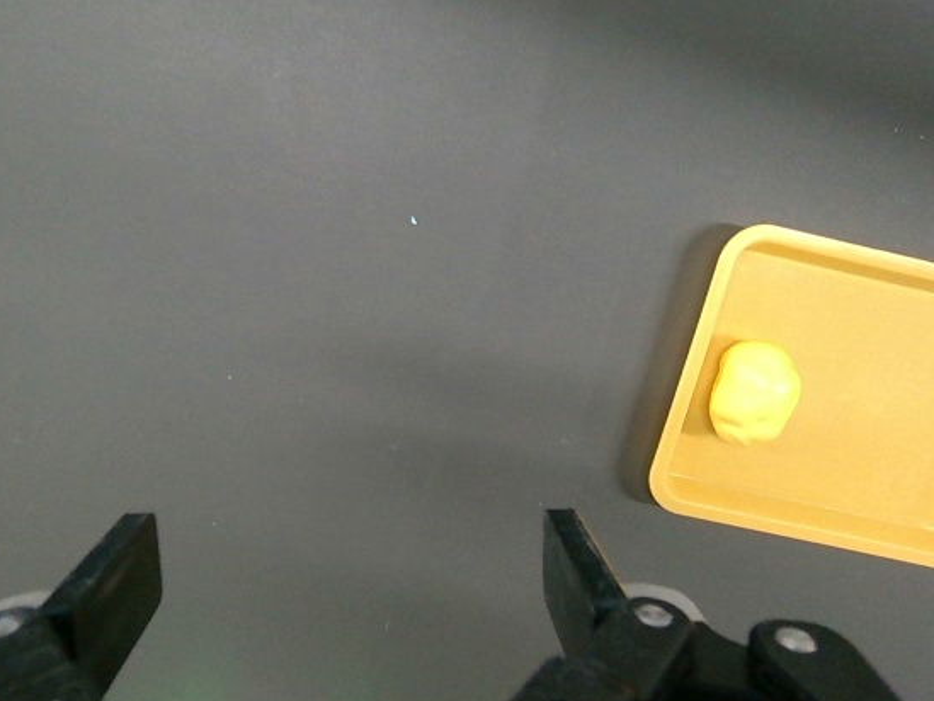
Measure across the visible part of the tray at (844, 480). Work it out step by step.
Real size ≈ 26.3 cm
Edges: (788, 534), (849, 243)
Size in pixels = √((849 - 788)² + (534 - 243)²) = 297 px
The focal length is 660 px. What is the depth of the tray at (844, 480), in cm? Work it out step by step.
Depth = focal length × real size / size in pixels = 660 × 26.3 / 297 = 58.4 cm
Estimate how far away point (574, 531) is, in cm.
13.5
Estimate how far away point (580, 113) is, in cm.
54.8
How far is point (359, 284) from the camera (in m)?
0.577
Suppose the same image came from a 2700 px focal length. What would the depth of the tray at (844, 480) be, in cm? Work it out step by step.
Depth = focal length × real size / size in pixels = 2700 × 26.3 / 297 = 239.1 cm
